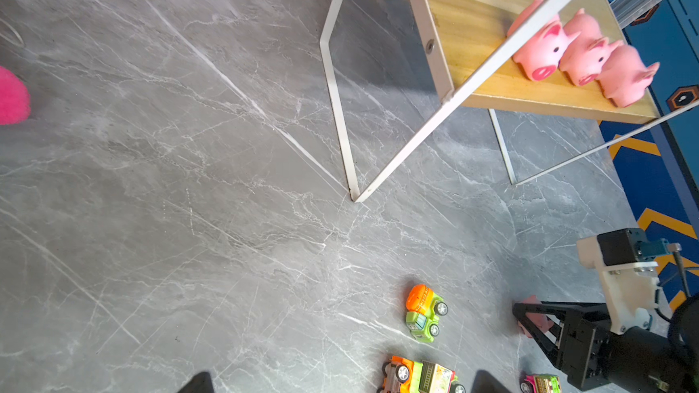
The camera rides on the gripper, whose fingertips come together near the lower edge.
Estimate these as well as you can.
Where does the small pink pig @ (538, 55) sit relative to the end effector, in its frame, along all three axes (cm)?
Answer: 13.2 cm right, 10.5 cm up and 15.4 cm forward
